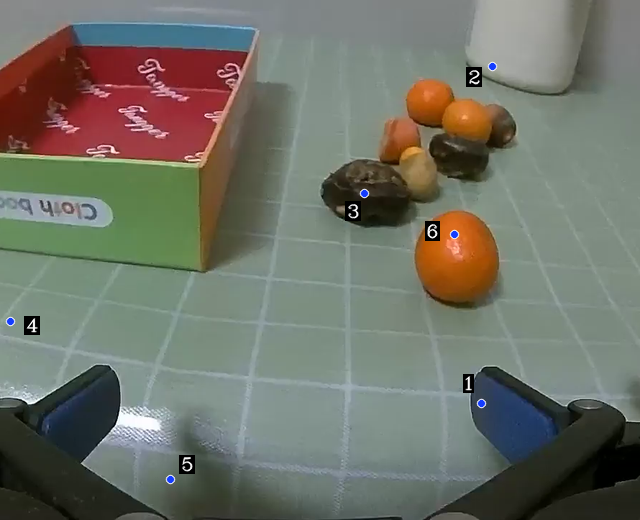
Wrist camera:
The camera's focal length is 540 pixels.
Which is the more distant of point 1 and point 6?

point 6

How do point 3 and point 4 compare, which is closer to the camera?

point 4

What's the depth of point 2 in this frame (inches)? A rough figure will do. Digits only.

20

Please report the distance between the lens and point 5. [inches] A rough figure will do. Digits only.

6

